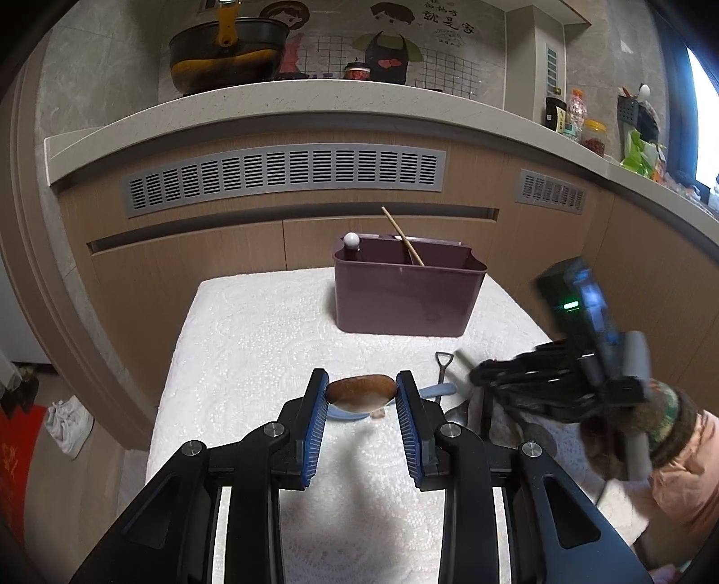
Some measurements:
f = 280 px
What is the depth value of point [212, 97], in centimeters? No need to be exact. 28
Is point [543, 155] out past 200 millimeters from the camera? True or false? True.
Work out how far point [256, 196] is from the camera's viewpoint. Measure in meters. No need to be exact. 0.41
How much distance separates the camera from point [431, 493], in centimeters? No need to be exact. 19
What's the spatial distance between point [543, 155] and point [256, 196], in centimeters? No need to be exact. 60
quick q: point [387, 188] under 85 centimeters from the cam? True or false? True.
